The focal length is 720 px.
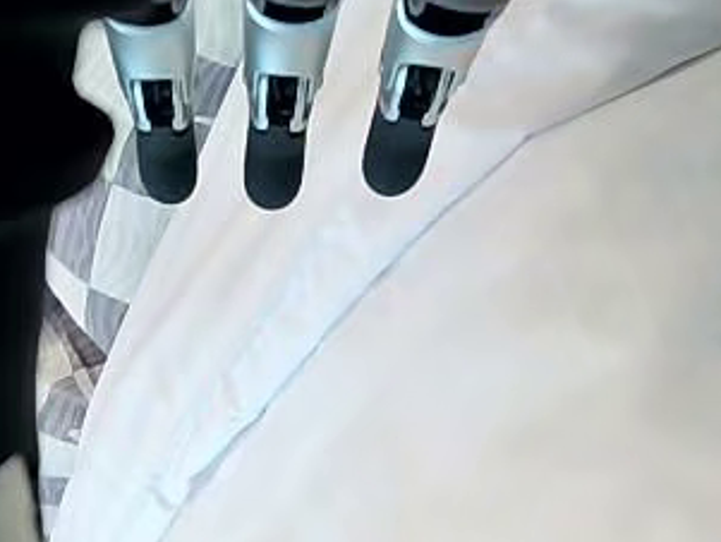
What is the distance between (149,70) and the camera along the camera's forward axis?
0.488 ft

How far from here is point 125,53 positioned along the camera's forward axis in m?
0.15

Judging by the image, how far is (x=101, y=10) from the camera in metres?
0.06

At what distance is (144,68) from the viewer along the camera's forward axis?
0.486ft

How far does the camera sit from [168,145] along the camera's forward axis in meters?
0.17

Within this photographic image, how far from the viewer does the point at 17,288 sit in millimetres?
56
